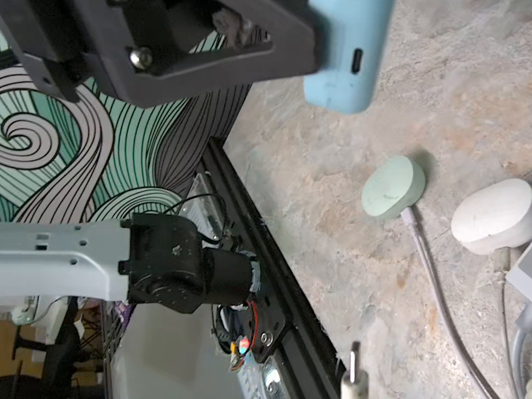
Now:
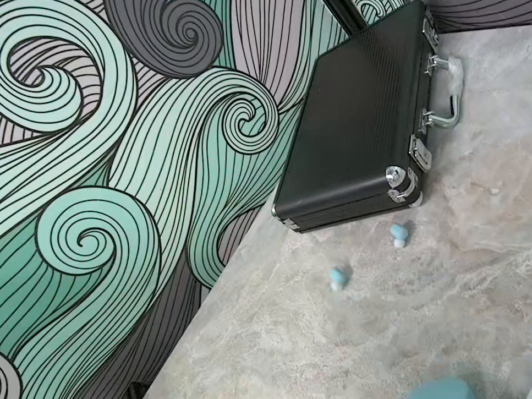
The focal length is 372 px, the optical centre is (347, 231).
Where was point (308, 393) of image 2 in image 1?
[398, 95]
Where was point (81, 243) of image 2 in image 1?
out of view
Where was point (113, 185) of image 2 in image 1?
out of view
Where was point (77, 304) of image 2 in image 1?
hidden
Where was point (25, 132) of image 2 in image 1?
out of view
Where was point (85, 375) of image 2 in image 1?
[167, 123]
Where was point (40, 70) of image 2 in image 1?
out of view
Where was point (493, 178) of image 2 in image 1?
out of view
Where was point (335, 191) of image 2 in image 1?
out of view
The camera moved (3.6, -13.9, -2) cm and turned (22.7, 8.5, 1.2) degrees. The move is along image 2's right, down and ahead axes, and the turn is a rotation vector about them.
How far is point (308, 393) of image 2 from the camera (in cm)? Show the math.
Match in image 1: (398, 95)
Lens distortion: small, but non-square pixels can throw off triangulation
Estimated depth ≈ 40.3 cm
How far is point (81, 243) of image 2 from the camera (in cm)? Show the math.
Match in image 1: out of view, so can't triangulate
Estimated depth ≈ 55.9 cm
